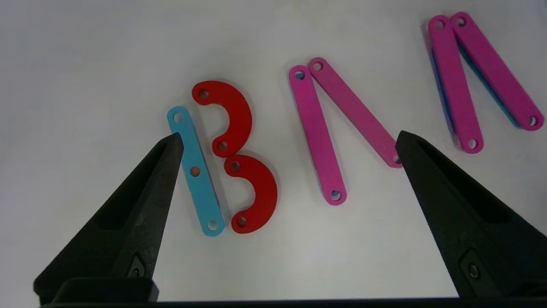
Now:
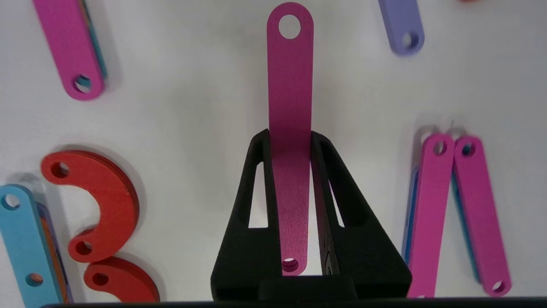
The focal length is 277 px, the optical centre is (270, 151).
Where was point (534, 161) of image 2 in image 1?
[519, 24]
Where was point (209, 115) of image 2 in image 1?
[285, 45]
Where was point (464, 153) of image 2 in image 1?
[459, 25]
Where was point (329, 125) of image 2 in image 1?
[361, 34]
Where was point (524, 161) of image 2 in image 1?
[511, 26]
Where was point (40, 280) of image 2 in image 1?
[198, 172]
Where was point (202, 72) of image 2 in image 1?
[275, 20]
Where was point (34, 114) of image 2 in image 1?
[183, 68]
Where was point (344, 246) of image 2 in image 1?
on the gripper
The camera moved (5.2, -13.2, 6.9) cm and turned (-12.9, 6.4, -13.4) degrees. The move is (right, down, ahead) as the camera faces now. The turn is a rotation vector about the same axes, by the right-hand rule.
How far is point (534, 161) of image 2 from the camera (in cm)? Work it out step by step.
In image 1: (519, 24)
Lens distortion: small
Corrected for the turn = (519, 24) rotated by (12.9, -6.4, 13.4) degrees = (519, 19)
Parallax in y = 19 − 161 = -142 px
Pixels from centre = 19 − 151 = -132 px
Depth = (focal length × move down − pixels from centre × move ahead) / parallax = (277 × (-13.2) − (-132) × 6.9) / (-142) = (-3656.4 − (-910.8)) / (-142) = -2745.6 / (-142) = 19.3 cm
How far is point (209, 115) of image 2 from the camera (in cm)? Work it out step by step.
In image 1: (285, 45)
Lens distortion: small
Corrected for the turn = (285, 45) rotated by (12.9, -6.4, 13.4) degrees = (289, -30)
Parallax in y = -30 − 115 = -145 px
Pixels from centre = -30 − 151 = -181 px
Depth = (focal length × move down − pixels from centre × move ahead) / parallax = (277 × (-13.2) − (-181) × 6.9) / (-145) = (-3656.4 − (-1248.9)) / (-145) = -2407.5 / (-145) = 16.6 cm
